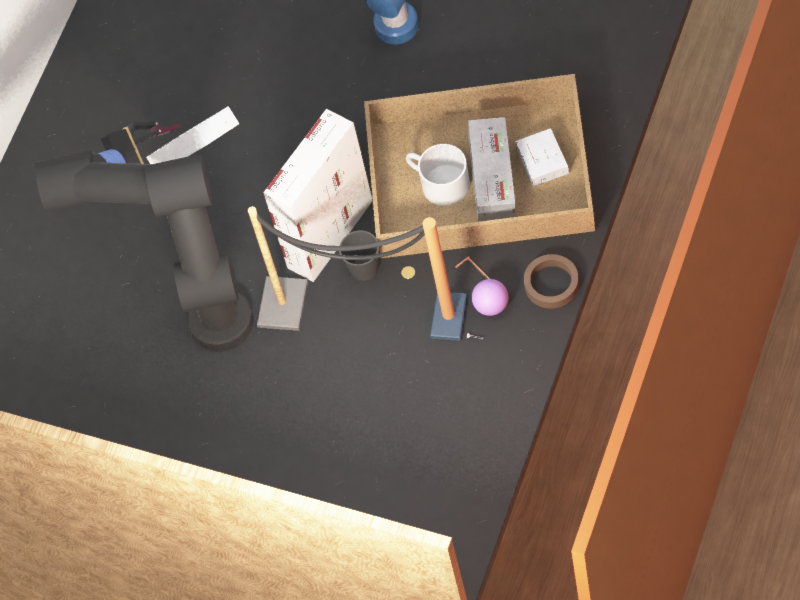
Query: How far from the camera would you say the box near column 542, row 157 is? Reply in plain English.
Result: It's 16.1 feet away.
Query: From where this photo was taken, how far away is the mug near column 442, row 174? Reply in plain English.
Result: Roughly 16.3 feet from the viewpoint.
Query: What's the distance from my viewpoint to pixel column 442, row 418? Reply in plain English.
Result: About 15.5 feet.
